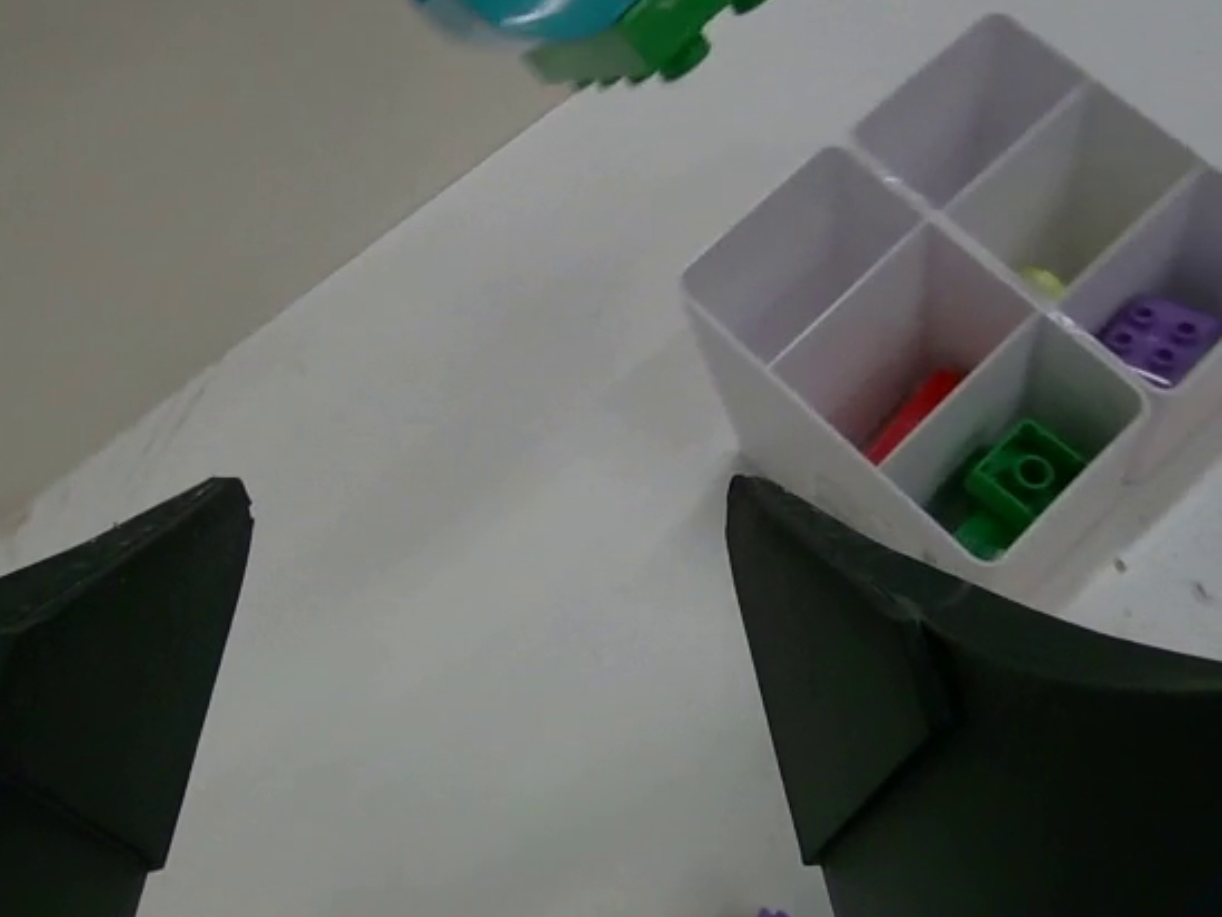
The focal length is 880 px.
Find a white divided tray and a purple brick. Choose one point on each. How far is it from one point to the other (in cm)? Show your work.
White divided tray: pixel (873, 277), depth ≈ 34.4 cm
Purple brick: pixel (1156, 333), depth ≈ 36.1 cm
Offset in the image plane ≈ 12.8 cm
Depth offset = 36.1 − 34.4 = 1.7 cm
Straight-line distance = √(offset in the image plane² + depth offset²) = √(12.8² + 1.7²) = 12.9 cm
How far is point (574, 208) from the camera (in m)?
0.602
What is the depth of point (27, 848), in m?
0.083
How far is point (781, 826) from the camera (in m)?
0.346
